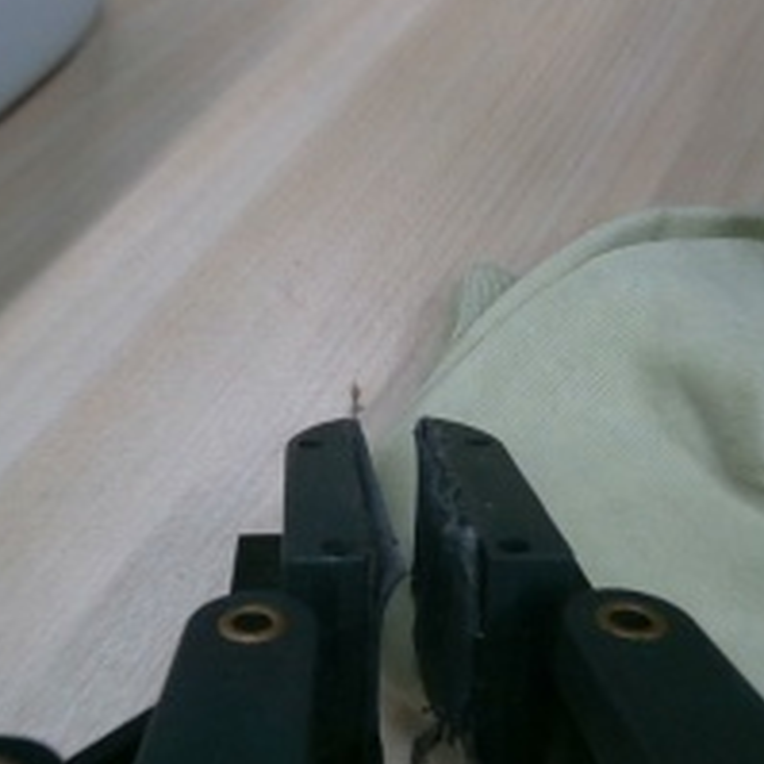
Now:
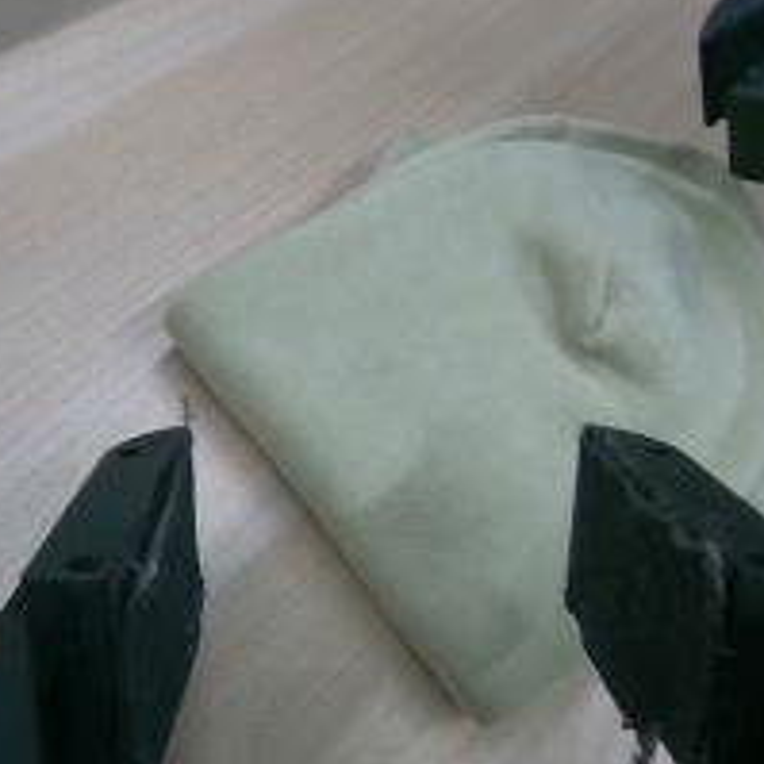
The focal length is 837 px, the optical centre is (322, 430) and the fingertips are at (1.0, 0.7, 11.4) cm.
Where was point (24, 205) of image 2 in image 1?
[88, 459]
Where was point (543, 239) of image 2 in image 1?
[679, 364]
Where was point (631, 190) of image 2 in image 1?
out of view
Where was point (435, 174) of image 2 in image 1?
[529, 314]
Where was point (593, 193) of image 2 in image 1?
[724, 298]
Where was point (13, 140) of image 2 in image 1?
[60, 384]
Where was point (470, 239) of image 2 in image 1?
[588, 385]
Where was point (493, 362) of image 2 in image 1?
[652, 540]
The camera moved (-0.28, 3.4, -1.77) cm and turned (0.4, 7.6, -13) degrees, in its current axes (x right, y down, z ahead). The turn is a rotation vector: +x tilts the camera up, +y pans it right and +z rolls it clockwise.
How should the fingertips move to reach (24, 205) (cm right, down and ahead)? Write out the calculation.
Match in image 1: (88, 459)
Lens distortion: small
With the camera's turn undone = (88, 459) rotated by (-0.4, -7.6, 13) degrees = (-37, 397)
Parallax in y = 397 - 205 = 192 px
Pixels from centre = 397 - 430 = -33 px
Depth = (focal length * move down - pixels from centre * move ahead) / parallax = (837 * 3.4 - (-33) * (-1.77)) / 192 = (2845.8 - 58.41) / 192 = 2787.39 / 192 = 14.5 cm
Right of the camera = (x - centre x) * depth / focal length = (24 - 322) * 14.5 / 837 = -5.2 cm
Down from the camera = (y - centre y) * depth / focal length = (205 - 430) * 14.5 / 837 = -3.9 cm
From the fingertips = (right, down, depth) - fingertips = (-5.2, -3.9, 14.5) - (1.0, 0.7, 11.4) = (-6.2, -4.6, 3.1) cm
Would closing now pinch that exact spot? no
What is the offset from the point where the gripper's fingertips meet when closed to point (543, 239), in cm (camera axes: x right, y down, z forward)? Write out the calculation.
Match in image 1: (679, 364)
Lens distortion: small
With the camera's turn undone = (679, 364) rotated by (-0.4, -7.6, 13) degrees = (560, 439)
Parallax in y = 439 - 239 = 200 px
Pixels from centre = 439 - 430 = 9 px
Depth = (focal length * move down - pixels from centre * move ahead) / parallax = (837 * 3.4 - 9 * (-1.77)) / 200 = (2845.8 - (-15.93)) / 200 = 2861.73 / 200 = 14.3 cm
Right of the camera = (x - centre x) * depth / focal length = (543 - 322) * 14.3 / 837 = 3.8 cm
Down from the camera = (y - centre y) * depth / focal length = (239 - 430) * 14.3 / 837 = -3.3 cm
From the fingertips = (right, down, depth) - fingertips = (3.8, -3.3, 14.3) - (1.0, 0.7, 11.4) = (2.8, -4.0, 2.9) cm
Would closing now pinch that exact spot? no
